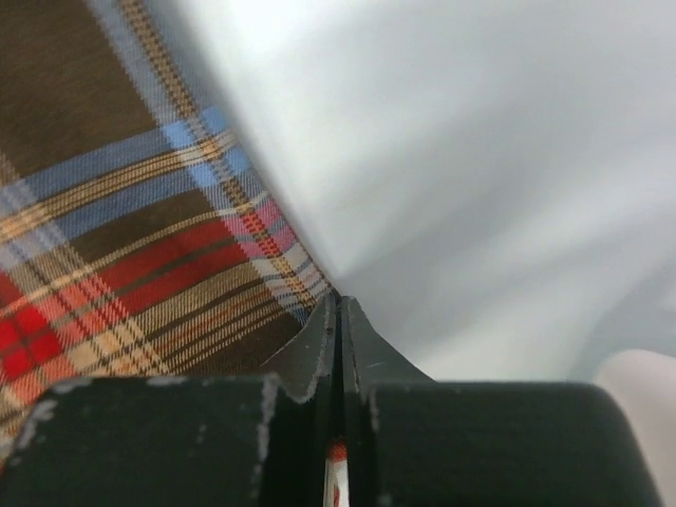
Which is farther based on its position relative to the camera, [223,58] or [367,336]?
[223,58]

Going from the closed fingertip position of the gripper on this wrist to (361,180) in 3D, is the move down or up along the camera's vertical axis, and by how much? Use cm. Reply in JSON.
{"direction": "up", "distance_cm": 4.2}

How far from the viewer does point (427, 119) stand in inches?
5.72

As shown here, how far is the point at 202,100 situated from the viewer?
0.13 metres

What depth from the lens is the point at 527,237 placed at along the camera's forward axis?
0.16 metres

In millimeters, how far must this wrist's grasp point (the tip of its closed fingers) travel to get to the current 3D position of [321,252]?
18

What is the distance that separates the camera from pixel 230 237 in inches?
5.49

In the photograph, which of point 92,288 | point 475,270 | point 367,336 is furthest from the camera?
point 475,270

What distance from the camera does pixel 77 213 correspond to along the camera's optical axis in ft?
0.42

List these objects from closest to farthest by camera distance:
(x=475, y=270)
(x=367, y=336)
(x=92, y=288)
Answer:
(x=367, y=336), (x=92, y=288), (x=475, y=270)

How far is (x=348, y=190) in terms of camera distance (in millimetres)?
150

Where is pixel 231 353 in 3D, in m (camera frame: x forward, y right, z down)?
(0.142, -0.037, 0.034)

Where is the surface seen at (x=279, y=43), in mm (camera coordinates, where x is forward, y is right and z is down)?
(135, -19, -66)

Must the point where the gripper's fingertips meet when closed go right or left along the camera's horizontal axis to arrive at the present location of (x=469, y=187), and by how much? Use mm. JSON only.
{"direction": "right", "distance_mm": 49}

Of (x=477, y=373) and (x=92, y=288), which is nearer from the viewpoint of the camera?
(x=92, y=288)

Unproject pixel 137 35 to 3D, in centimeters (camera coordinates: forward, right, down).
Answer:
(12.5, -6.0, -6.4)

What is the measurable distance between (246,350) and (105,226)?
0.196 ft

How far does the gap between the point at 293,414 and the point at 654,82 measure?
0.571ft

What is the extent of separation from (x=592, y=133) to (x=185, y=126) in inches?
5.55

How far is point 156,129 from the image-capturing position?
0.13 meters

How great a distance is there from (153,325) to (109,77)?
0.08 m

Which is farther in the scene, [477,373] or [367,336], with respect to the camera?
[477,373]

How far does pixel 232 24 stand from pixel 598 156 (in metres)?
0.14

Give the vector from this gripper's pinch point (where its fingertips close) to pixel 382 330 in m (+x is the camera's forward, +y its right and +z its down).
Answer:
(0.018, 0.018, 0.014)

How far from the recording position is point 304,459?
6.1 centimetres

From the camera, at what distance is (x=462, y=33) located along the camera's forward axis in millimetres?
138

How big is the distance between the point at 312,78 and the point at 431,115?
0.04 metres
